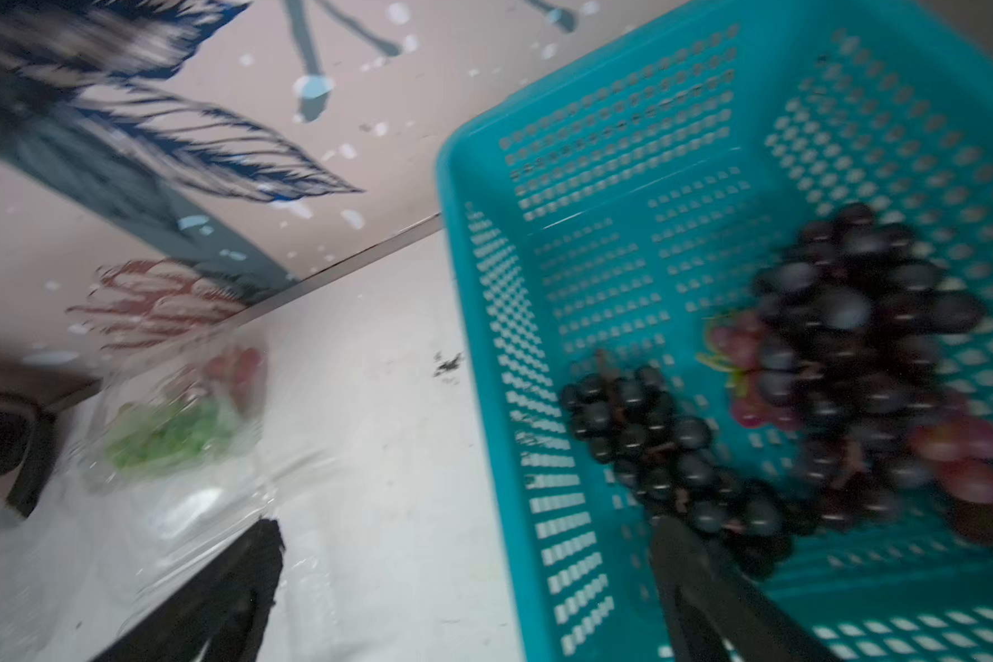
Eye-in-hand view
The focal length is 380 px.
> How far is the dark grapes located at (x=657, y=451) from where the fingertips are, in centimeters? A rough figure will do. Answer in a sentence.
It's 17 cm.
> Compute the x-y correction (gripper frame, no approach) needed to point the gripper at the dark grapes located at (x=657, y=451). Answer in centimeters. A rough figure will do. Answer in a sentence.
It's 11 cm to the right and 8 cm down in the gripper's frame.
